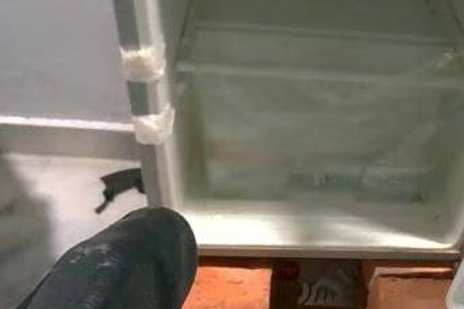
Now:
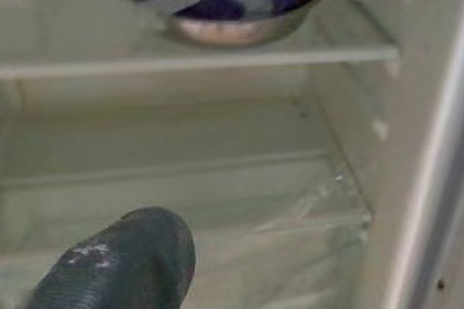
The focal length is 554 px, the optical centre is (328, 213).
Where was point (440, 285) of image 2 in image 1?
out of view
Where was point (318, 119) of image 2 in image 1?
[445, 14]
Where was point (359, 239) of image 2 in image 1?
out of view
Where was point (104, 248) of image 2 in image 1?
on the gripper
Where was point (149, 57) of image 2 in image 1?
out of view
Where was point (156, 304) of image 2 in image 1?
on the gripper
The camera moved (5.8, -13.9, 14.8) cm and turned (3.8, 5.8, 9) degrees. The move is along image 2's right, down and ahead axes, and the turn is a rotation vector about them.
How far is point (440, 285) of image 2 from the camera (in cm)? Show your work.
Same point in image 1: out of view, so can't triangulate
Estimated depth ≈ 46.5 cm
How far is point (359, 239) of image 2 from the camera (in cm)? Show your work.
Same point in image 1: out of view, so can't triangulate
Estimated depth ≈ 59.2 cm
